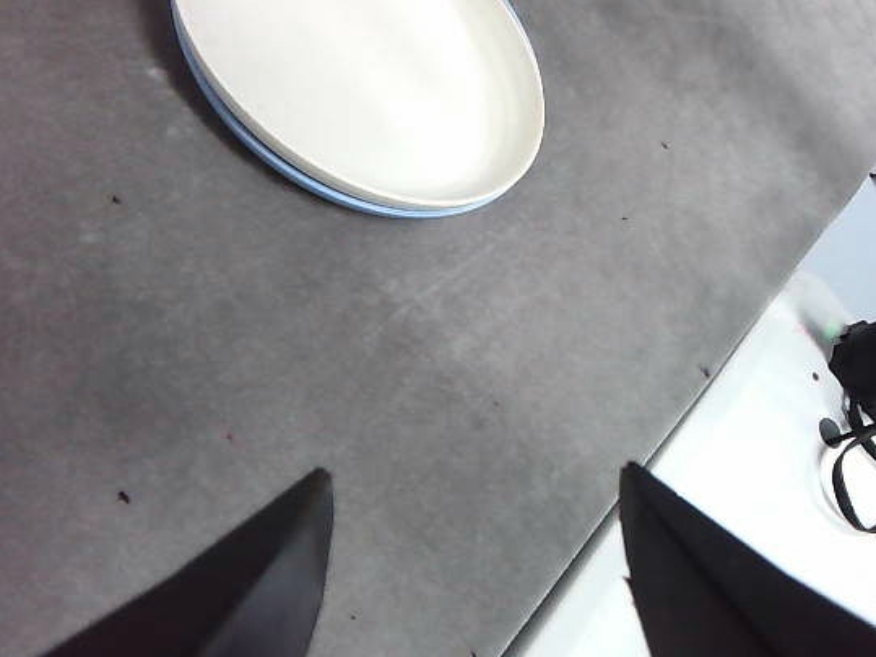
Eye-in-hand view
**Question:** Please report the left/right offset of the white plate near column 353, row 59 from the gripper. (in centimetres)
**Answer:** left 6.8

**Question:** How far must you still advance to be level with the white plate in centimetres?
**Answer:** 31.3

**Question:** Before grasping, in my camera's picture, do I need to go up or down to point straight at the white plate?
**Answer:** up

